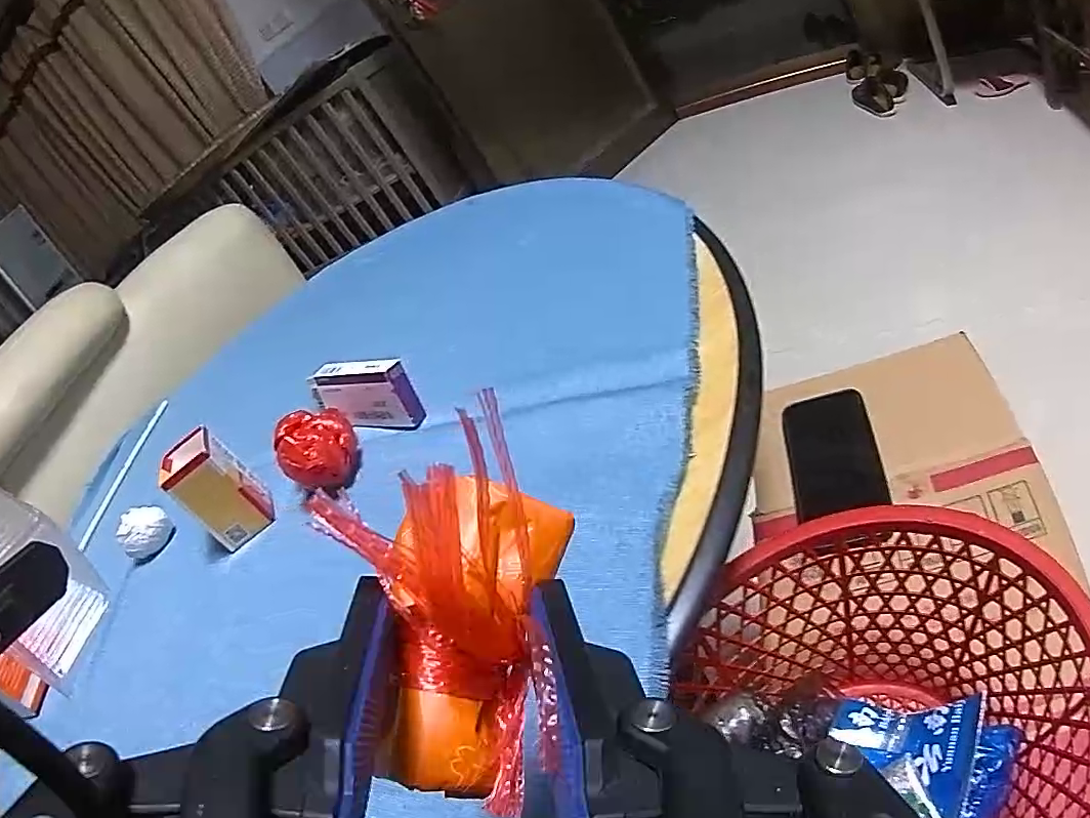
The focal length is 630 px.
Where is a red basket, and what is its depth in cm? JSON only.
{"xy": [912, 605], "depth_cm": 25.9}
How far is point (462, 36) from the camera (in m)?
1.738
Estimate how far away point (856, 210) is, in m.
1.283
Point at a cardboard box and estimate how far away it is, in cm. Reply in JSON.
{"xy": [952, 443], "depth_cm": 36.9}
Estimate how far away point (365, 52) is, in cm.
198.7
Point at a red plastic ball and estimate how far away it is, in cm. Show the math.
Pixel: (315, 448)
Edge pixels: (275, 449), (358, 449)
Size in pixels = 358 - 275 = 83 px
Physical size ~ 5.8 cm
Depth = focal length * physical size / size in pixels = 630 * 5.8 / 83 = 44.0 cm
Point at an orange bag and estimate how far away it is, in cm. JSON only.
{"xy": [473, 545], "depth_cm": 13.1}
